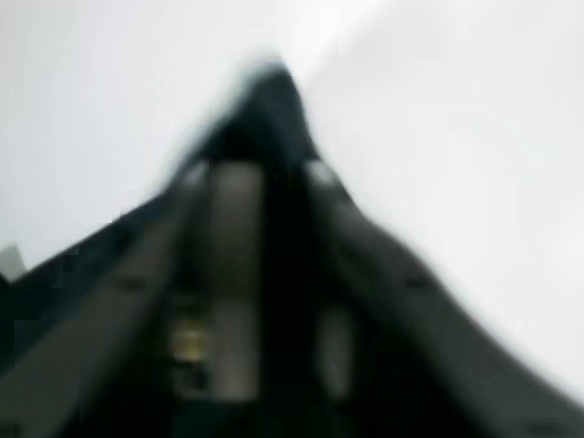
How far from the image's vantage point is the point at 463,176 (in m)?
0.22

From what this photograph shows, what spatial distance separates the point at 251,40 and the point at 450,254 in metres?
0.12

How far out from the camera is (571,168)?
0.699 feet

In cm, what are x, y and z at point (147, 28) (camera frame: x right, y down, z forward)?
(-6.6, -8.6, 25.2)

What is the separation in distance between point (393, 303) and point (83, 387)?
0.04 meters

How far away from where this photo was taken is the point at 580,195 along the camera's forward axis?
211 millimetres

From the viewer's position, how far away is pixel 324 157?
0.23 meters

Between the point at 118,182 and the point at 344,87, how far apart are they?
106 millimetres

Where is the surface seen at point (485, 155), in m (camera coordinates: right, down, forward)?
(0.075, -0.024, 0.219)

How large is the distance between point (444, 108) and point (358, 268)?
0.15 meters

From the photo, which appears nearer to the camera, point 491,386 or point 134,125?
point 491,386

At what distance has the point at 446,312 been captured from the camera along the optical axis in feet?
0.26

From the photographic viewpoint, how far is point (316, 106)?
0.23 meters

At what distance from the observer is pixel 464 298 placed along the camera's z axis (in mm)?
212

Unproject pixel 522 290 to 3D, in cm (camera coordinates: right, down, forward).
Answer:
(8.6, 2.7, 21.0)

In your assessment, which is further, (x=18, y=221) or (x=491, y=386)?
(x=18, y=221)

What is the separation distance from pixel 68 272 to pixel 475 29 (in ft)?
0.65

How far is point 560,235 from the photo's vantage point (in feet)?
0.69

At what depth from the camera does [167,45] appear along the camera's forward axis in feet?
0.82
